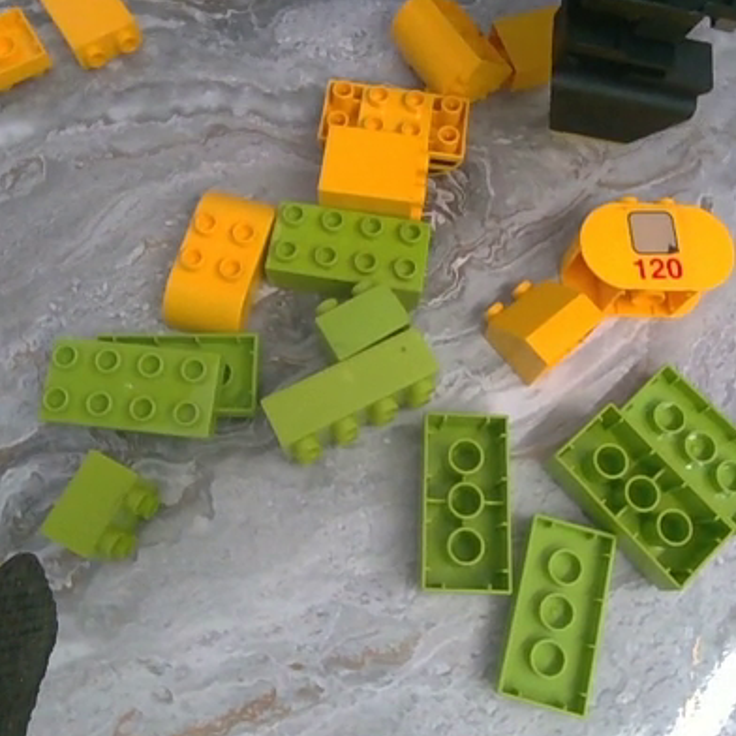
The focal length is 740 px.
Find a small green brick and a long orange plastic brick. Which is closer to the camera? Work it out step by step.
Small green brick: at (556, 624), depth ≈ 26.4 cm
Long orange plastic brick: at (218, 267), depth ≈ 29.3 cm
Comparison: 26.4 < 29.3
Closer to the camera: small green brick
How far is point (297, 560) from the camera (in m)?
0.276
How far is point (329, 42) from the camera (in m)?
0.358
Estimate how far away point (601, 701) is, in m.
0.264
